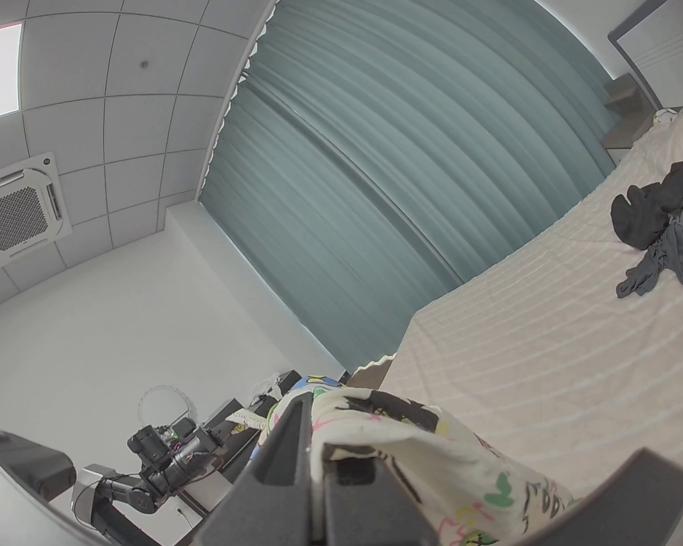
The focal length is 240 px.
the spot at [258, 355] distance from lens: 96 inches.
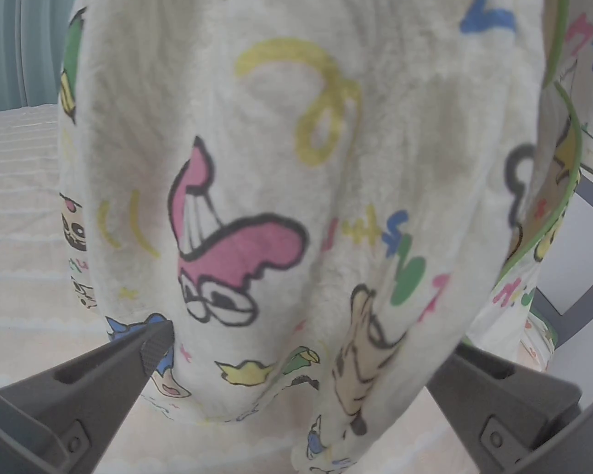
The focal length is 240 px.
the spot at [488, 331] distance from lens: 13 inches.
